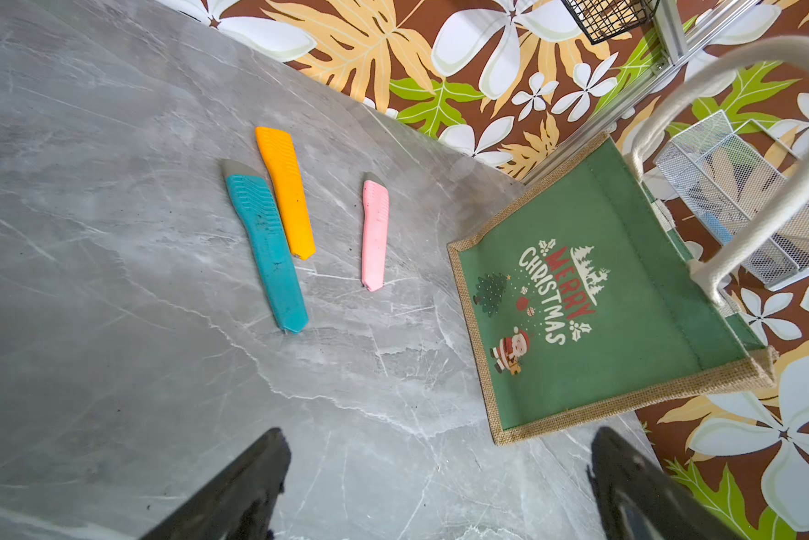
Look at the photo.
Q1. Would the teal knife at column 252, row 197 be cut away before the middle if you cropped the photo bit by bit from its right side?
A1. no

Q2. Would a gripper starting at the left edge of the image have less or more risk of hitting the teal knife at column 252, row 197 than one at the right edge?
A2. more

